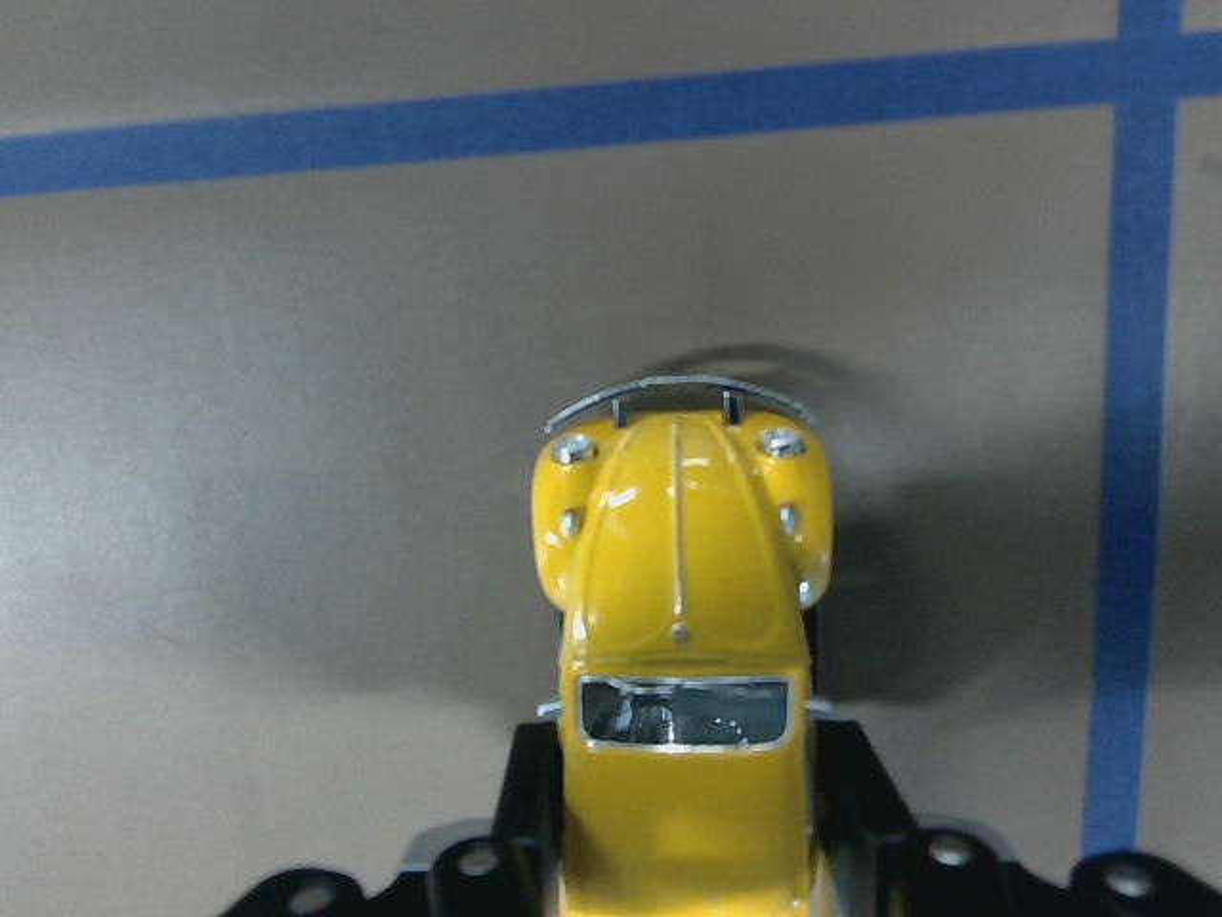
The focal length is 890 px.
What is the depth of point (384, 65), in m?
0.152
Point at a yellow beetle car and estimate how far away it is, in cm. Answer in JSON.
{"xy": [680, 495], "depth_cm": 13.0}
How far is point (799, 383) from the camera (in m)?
0.158
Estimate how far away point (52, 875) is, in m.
0.189
